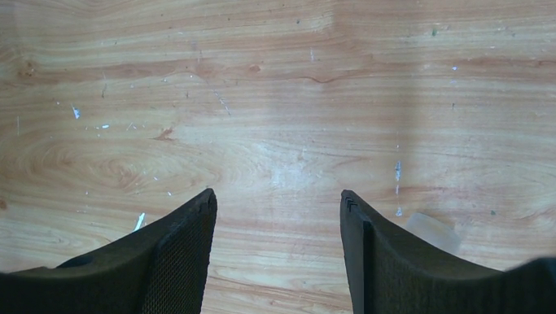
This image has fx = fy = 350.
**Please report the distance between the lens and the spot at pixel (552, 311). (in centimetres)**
3.2

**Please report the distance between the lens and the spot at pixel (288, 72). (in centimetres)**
28.7

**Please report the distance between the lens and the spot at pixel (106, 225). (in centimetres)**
38.0

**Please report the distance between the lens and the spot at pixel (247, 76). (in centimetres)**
30.0

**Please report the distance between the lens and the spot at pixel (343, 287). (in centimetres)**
28.9

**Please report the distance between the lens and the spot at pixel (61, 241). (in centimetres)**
40.9

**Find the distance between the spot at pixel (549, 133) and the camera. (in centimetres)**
22.4

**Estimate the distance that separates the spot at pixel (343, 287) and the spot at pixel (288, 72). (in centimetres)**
18.3

